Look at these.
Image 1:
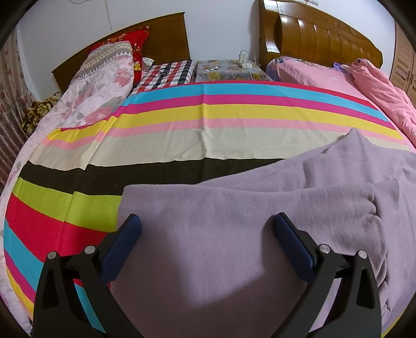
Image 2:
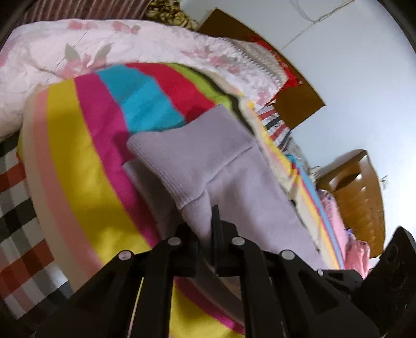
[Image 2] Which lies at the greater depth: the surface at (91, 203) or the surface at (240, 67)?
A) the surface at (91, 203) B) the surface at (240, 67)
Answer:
B
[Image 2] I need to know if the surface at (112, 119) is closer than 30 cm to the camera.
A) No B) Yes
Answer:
B
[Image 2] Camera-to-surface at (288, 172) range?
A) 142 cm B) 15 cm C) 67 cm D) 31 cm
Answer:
D
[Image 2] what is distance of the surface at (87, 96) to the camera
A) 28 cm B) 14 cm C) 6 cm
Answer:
B
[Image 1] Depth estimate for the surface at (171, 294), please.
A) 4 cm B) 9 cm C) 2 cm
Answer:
B
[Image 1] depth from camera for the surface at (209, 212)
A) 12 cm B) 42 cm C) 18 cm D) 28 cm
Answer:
A
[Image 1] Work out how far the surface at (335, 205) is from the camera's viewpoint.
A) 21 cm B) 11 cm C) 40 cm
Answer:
B
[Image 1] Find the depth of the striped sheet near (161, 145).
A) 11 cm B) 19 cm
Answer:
B
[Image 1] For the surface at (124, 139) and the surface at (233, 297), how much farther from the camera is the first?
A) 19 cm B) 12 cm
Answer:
B
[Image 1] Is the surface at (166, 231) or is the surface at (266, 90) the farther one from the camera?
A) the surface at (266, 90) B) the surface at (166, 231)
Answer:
A
